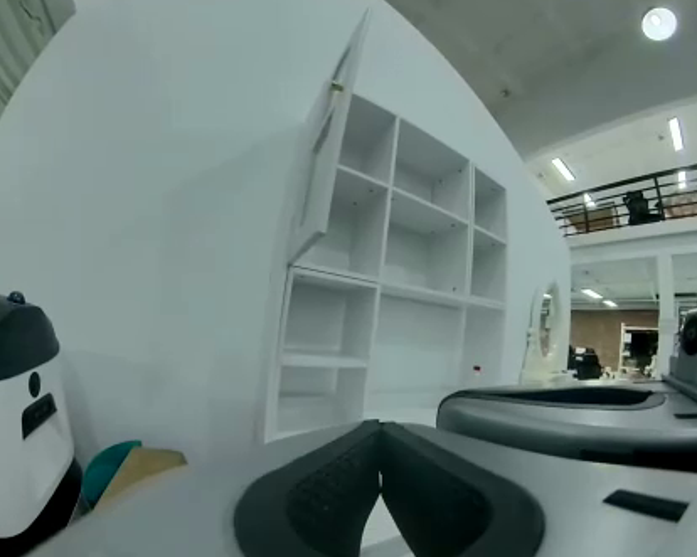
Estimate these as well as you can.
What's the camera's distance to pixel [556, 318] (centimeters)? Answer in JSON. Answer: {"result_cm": 173.3}
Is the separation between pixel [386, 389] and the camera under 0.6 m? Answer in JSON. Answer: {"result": false}
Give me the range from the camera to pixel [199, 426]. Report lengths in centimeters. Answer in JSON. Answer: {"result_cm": 69.5}
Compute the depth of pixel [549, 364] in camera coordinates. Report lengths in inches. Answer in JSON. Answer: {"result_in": 63.4}
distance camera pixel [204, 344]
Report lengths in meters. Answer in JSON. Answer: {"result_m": 0.746}
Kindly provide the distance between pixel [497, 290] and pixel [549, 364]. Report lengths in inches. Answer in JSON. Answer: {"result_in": 48.9}
